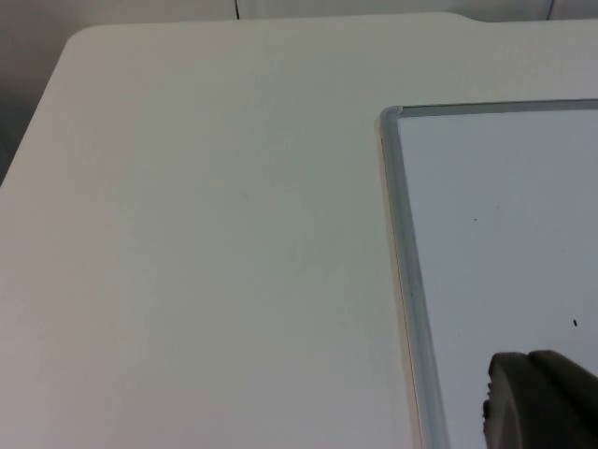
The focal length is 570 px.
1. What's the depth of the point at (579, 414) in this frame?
9.2 cm.
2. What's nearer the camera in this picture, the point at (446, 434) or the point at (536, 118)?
The point at (446, 434).
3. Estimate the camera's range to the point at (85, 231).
50.0 cm.
